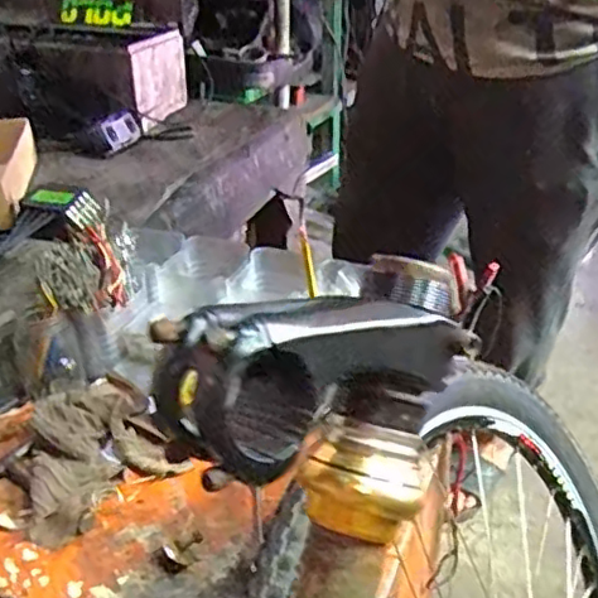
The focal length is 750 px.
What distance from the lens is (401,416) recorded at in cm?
25.6

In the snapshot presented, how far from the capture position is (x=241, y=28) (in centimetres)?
172.3

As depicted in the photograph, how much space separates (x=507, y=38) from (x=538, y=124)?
0.343 feet

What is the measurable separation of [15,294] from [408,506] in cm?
69.2

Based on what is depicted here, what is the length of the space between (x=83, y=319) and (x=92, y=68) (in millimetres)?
766

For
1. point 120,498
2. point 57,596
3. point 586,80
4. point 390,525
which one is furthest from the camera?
point 586,80

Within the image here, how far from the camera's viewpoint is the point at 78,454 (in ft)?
2.29

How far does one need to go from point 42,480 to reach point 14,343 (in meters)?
0.18

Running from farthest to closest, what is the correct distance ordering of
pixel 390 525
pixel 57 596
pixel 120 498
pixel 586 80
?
pixel 586 80
pixel 120 498
pixel 57 596
pixel 390 525

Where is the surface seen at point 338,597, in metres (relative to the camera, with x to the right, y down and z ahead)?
(0.013, 0.100, 0.251)

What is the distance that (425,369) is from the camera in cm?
26.4

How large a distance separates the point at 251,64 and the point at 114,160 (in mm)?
436

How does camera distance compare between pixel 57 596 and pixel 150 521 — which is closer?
pixel 57 596

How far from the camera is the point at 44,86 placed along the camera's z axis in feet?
4.43

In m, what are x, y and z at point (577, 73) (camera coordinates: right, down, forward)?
(0.304, -0.246, 0.822)

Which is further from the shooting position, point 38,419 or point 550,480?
point 550,480

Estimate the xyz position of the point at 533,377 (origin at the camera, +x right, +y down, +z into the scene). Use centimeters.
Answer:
(37.2, 12.5, 119.8)

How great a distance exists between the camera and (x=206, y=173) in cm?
119.0

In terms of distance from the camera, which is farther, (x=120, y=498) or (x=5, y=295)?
(x=5, y=295)

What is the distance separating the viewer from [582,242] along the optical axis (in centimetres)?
94.4

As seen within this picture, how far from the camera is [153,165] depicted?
122.7 cm

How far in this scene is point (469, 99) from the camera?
0.89 metres

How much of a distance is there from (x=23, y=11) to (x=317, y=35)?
0.79 m
